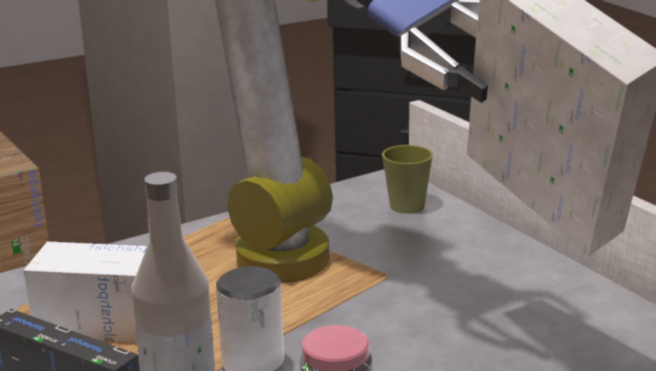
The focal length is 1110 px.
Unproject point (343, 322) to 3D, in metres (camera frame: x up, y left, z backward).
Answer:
(-0.172, -0.019, -1.386)

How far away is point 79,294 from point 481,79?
0.542 meters

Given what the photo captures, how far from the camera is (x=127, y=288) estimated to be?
132.0 centimetres

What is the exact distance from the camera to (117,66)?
2717 millimetres

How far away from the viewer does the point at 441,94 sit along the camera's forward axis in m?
2.666

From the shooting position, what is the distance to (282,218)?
143.5 cm

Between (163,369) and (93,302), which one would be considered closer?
(163,369)

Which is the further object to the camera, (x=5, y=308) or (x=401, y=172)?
(x=401, y=172)

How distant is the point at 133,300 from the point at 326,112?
3.049 m

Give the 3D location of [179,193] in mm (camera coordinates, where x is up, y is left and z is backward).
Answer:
(-19, 342, -2562)

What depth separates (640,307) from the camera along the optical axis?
1.403m

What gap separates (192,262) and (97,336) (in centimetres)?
33.2

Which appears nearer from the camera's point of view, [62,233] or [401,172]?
[401,172]

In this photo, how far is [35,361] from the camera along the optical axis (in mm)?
1219

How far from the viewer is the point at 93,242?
3.150 meters

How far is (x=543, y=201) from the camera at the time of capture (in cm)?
123.1

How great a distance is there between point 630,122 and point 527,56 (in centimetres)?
12.4
